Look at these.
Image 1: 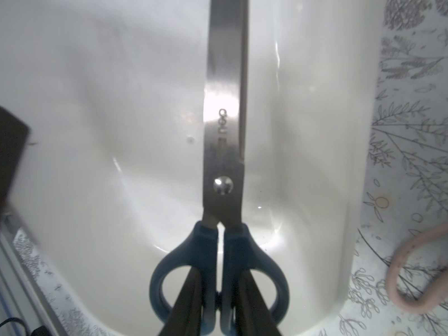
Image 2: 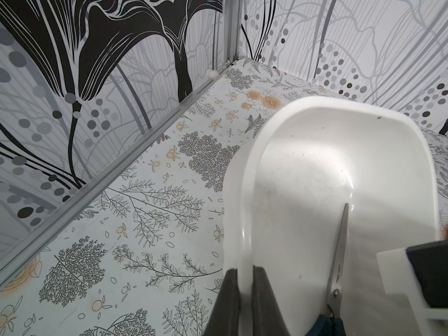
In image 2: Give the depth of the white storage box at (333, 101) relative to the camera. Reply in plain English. Estimated at 10cm.
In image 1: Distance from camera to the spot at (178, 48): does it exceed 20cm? nope
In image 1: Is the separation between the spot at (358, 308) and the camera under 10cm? nope
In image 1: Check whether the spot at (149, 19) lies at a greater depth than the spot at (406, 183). nope
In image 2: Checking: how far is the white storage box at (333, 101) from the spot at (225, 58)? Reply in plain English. roughly 47cm
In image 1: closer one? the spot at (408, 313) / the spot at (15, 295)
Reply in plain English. Going with the spot at (408, 313).
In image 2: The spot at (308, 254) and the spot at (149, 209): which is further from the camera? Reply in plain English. The more distant is the spot at (149, 209).
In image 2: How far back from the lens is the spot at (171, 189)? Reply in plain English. Depth: 27cm.
